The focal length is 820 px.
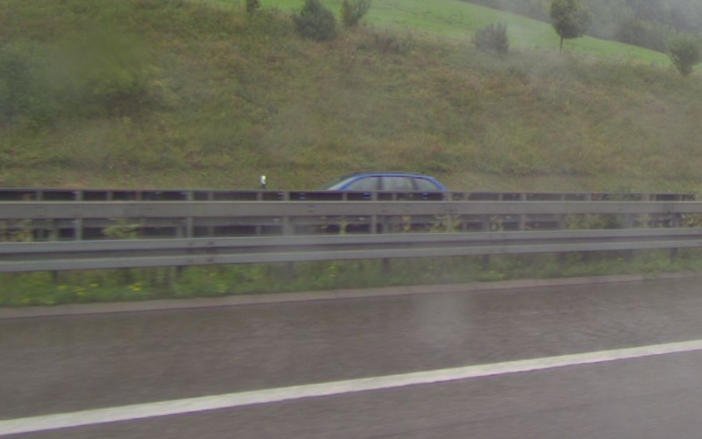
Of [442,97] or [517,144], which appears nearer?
[517,144]

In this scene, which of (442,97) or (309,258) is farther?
(442,97)

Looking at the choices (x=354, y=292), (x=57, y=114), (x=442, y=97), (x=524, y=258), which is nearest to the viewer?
(x=354, y=292)

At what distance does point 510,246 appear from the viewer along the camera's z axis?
11.6m

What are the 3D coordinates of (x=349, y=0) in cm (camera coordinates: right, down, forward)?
(-1, -1283, 5018)

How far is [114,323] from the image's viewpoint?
10130mm

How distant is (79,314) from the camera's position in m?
9.90

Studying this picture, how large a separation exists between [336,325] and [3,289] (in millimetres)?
3710

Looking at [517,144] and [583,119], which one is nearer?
[517,144]

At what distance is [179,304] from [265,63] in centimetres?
3347

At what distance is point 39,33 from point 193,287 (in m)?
33.1

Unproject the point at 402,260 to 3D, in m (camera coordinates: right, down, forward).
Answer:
(0.74, 0.56, 11.60)

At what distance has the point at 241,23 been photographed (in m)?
45.5

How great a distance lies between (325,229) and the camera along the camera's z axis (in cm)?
1065

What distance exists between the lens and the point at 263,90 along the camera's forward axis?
39.3m

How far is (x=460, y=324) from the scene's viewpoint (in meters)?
11.4

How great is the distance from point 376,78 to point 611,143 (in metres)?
13.1

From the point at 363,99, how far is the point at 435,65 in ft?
26.6

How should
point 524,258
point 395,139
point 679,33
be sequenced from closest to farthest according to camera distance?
point 524,258 → point 395,139 → point 679,33

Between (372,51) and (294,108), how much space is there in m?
8.99

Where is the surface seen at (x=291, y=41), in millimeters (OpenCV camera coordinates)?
(-3028, -9170, 44725)

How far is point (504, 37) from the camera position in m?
51.7

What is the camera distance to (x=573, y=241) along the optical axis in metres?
12.0
